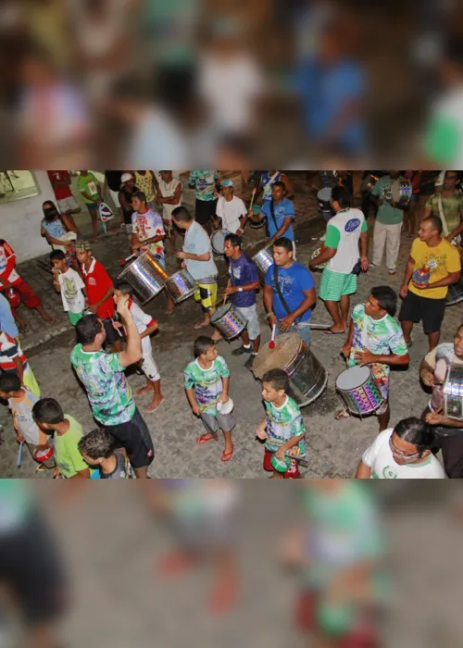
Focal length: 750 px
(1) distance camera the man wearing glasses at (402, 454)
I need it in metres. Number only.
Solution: 4.84
